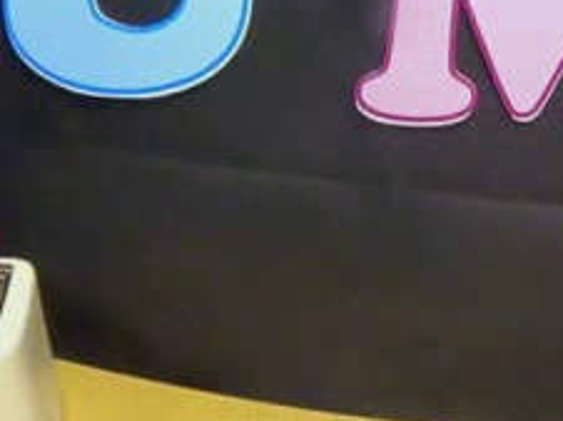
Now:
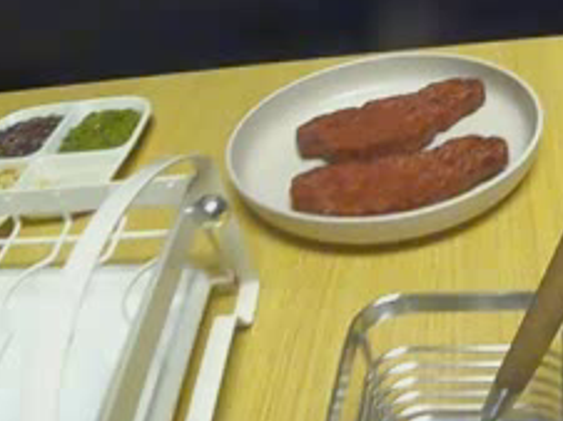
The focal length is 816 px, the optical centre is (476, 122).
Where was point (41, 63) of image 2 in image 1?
[242, 370]
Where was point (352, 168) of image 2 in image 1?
out of view
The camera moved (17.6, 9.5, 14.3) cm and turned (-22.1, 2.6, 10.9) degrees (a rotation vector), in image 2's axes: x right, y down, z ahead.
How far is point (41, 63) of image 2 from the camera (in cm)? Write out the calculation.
Same point in image 1: (242, 370)
Lens distortion: too large to triangulate
Estimated depth ≈ 73.9 cm
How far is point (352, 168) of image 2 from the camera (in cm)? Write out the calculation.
Same point in image 1: out of view, so can't triangulate
Estimated depth ≈ 48.4 cm
